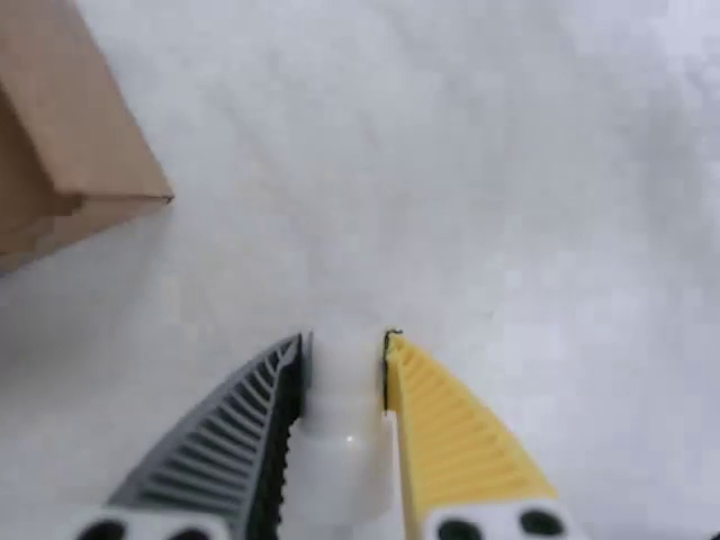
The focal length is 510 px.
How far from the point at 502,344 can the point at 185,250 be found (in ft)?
0.30

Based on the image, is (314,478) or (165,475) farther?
(314,478)

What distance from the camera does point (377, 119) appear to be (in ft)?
0.44

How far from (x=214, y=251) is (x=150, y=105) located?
0.04 m

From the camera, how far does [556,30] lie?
0.435ft

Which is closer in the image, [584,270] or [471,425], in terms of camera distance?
[471,425]

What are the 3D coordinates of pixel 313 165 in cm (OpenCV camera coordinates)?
(-1.3, -2.8, 13.3)

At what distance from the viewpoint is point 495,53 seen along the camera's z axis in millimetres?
132

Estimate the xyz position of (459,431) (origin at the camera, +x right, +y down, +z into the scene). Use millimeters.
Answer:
(19, 32, 100)

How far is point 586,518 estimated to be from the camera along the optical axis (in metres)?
0.15

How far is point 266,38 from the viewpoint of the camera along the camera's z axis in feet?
0.42

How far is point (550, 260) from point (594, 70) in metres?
0.05

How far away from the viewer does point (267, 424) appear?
10.1 centimetres

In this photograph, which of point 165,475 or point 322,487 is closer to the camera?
point 165,475

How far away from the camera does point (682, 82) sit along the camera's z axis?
137 mm

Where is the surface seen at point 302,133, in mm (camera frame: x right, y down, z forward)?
(-16, -36, 132)

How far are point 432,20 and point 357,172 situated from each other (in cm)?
4.3

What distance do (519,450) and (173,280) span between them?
9.9cm

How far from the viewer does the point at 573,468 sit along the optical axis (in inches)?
5.87

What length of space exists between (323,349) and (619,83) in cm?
10.5

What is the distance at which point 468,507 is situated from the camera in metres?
0.08
